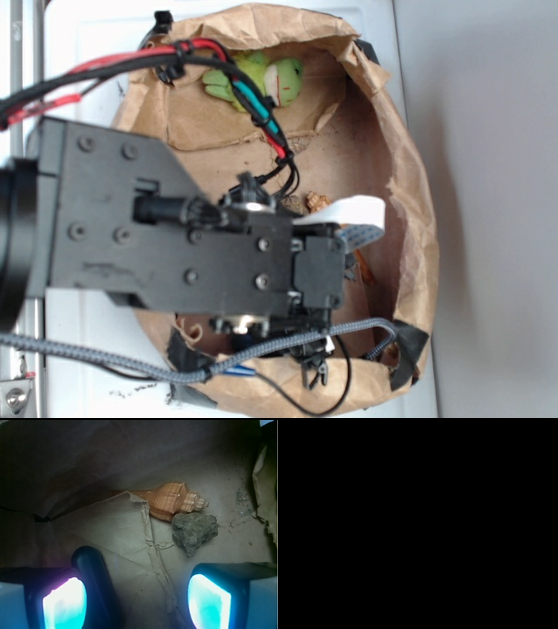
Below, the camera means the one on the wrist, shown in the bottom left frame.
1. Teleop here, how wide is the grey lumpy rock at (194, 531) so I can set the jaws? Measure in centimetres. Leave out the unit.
3.4
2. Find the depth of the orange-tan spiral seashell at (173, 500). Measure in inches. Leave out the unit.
4.3
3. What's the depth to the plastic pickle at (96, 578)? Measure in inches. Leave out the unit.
4.6
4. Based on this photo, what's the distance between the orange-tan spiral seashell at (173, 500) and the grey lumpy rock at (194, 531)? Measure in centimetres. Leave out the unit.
2.8
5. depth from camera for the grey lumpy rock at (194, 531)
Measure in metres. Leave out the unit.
0.103
